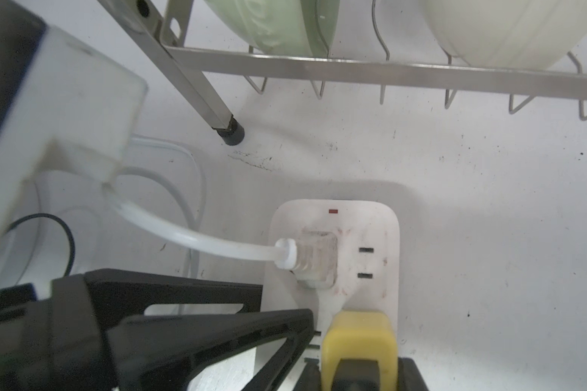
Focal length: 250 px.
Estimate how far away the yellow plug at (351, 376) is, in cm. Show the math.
Physical size ≈ 2.4 cm
Edge pixels: (320, 376), (398, 376)
Size in pixels = 398 - 320 = 78 px
Distance = focal length * physical size / size in pixels = 250 * 2.4 / 78 = 7.7 cm
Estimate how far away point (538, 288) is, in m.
0.16
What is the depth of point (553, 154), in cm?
17.7
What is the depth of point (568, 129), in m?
0.18
